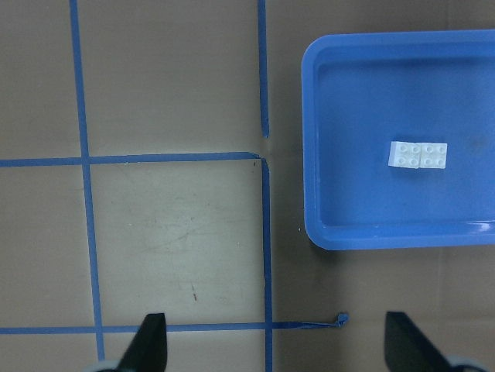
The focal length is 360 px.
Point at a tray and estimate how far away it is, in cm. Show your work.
Pixel: (377, 89)
Endpoints: (397, 32), (402, 246)
Span in the image = √((402 − 397)² + (246 − 32)²) = 214 px
Physical span ≈ 26.6 cm
Distance from the camera = focal length × physical span / span in the image = 360 × 26.6 / 214 = 44.7 cm
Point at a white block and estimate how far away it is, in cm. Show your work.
Pixel: (404, 153)
Endpoints: (390, 153), (420, 156)
Span in the image = √((420 − 390)² + (156 − 153)²) = 30 px
Physical span ≈ 3.7 cm
Distance from the camera = focal length × physical span / span in the image = 360 × 3.7 / 30 = 44.4 cm
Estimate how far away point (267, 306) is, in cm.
50.5
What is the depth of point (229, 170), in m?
0.48
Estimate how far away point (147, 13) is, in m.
0.46
